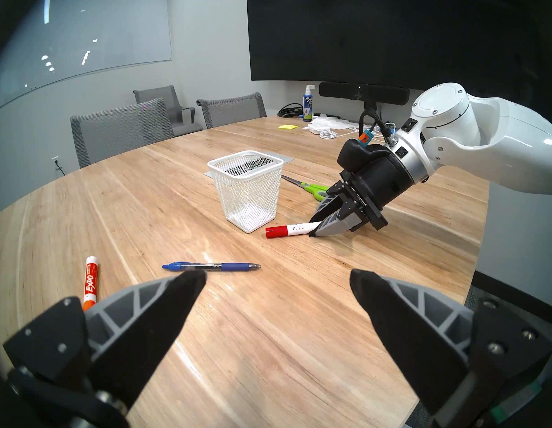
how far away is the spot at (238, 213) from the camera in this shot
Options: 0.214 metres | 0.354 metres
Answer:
0.354 metres
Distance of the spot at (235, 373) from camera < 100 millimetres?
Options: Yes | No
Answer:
No
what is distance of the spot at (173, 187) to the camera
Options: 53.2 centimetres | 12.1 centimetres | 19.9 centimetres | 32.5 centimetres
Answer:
53.2 centimetres
